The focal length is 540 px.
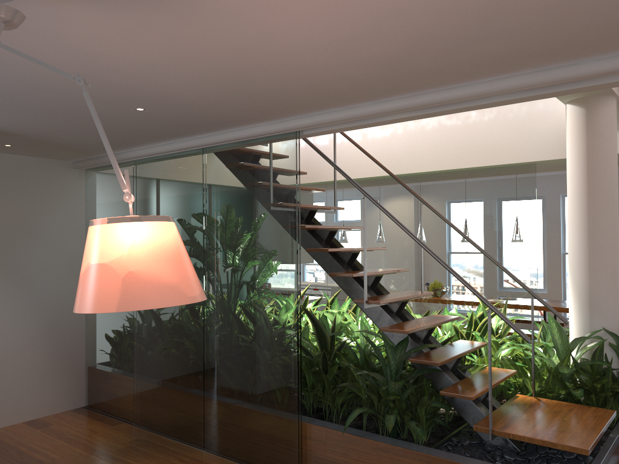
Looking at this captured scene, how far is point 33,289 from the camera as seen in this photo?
4795mm

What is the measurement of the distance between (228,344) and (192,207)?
3.54ft

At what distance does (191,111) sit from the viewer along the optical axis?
3199mm

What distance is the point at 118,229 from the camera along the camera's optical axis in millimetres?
1376

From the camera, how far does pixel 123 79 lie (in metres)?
2.56

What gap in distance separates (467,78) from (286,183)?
1.38m

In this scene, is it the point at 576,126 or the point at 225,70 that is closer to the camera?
the point at 225,70

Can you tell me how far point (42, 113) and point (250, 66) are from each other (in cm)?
159

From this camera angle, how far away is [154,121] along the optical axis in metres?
3.44

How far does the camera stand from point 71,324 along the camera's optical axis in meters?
5.06

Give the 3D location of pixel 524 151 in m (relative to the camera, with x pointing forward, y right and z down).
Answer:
(4.84, 1.94, -0.73)

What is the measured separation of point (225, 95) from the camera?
9.39ft

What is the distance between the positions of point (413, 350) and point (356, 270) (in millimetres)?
759

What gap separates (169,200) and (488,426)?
9.31 feet

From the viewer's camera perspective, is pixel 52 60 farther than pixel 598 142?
No

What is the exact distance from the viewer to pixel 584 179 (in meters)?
3.79

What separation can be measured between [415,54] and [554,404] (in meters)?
2.40

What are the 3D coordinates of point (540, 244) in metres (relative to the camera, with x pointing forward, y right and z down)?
(9.34, 4.03, 0.22)

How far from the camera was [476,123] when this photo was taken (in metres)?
5.13

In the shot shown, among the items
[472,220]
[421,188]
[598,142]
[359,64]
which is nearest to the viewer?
[359,64]

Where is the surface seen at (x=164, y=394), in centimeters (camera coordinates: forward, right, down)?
(433, -117, 131)

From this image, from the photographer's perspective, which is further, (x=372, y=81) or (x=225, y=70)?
(x=372, y=81)

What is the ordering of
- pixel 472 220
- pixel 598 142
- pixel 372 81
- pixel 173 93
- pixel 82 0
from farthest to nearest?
1. pixel 472 220
2. pixel 598 142
3. pixel 173 93
4. pixel 372 81
5. pixel 82 0
